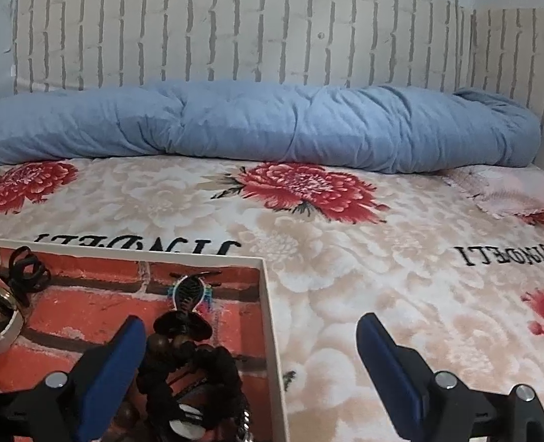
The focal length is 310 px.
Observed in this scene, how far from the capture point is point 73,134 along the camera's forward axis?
582mm

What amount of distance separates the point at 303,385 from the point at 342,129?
55.4 centimetres

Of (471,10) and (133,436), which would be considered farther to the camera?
(471,10)

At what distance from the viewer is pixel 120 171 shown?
54.5 centimetres

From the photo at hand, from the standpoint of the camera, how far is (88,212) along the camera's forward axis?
0.401m

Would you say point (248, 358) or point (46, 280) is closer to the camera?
point (248, 358)

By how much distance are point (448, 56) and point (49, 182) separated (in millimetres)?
1365

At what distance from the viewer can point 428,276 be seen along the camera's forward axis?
338 mm

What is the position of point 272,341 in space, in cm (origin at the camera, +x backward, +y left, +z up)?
(-21.7, -0.1, -8.8)

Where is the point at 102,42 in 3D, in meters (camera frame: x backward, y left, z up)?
(-0.842, 0.578, 0.636)

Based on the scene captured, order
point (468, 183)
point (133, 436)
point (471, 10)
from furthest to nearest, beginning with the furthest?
point (471, 10), point (468, 183), point (133, 436)

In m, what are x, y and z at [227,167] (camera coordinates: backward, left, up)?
(-0.619, 0.089, 0.108)

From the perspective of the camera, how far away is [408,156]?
25.87 inches

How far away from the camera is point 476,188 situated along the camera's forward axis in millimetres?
608

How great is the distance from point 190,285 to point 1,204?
1.434ft

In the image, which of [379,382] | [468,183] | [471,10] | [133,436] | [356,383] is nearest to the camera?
[379,382]

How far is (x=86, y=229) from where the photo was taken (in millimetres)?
360

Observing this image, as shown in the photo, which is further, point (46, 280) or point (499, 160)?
point (499, 160)

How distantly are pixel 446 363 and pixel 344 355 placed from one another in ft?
0.315

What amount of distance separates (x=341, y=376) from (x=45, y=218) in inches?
17.24

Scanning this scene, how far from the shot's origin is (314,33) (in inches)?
36.18

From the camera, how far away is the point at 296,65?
3.185ft

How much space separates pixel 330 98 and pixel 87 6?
911 mm
